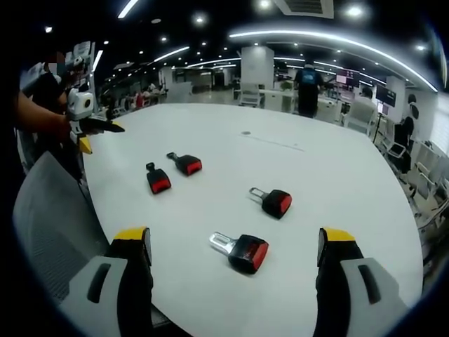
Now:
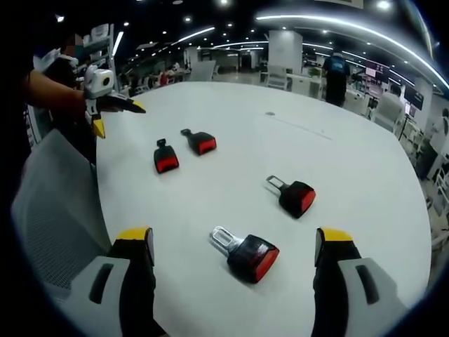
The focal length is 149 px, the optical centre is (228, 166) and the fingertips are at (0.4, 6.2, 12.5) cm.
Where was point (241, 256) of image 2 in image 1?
[238, 252]
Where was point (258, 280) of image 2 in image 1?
[256, 270]
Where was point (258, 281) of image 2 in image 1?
[256, 270]
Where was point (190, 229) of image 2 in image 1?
[190, 238]
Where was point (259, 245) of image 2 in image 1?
[252, 241]
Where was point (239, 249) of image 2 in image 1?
[235, 247]
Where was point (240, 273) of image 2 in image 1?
[239, 266]
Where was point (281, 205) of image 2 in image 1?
[264, 210]
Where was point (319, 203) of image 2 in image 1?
[297, 205]
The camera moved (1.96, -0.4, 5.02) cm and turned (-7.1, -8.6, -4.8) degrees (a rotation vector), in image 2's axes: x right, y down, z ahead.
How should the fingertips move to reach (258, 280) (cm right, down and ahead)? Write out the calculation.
Same point in image 1: (256, 270)
Lens distortion: too large to triangulate
Depth ≈ 13.4 cm
Right of the camera ≈ 3.5 cm
Down from the camera ≈ 13.5 cm
Offset = (right, down, depth) − fingertips = (3.5, 13.5, 13.4) − (0.4, 6.2, 12.5) = (3.1, 7.3, 0.9) cm
Is that point where the fingertips would close? no
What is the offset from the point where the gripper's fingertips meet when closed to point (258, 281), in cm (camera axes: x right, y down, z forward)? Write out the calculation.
Same point in image 1: (256, 270)
Lens distortion: too large to triangulate
Depth ≈ 13.4 cm
Right of the camera ≈ 3.5 cm
Down from the camera ≈ 13.6 cm
Offset = (right, down, depth) − fingertips = (3.5, 13.6, 13.4) − (0.4, 6.2, 12.5) = (3.1, 7.4, 0.9) cm
Is that point where the fingertips would close? no
